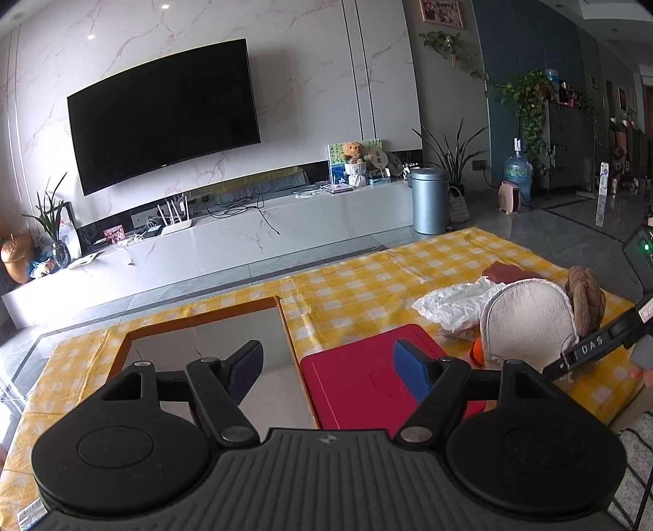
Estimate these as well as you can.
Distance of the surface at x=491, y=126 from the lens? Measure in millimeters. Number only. 2150
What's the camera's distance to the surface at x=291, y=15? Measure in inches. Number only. 56.1
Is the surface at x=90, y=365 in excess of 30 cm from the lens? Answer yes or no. yes
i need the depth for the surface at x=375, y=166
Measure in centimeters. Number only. 190.9
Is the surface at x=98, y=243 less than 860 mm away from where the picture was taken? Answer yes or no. no
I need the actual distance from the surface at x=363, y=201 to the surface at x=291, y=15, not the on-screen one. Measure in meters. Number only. 1.354
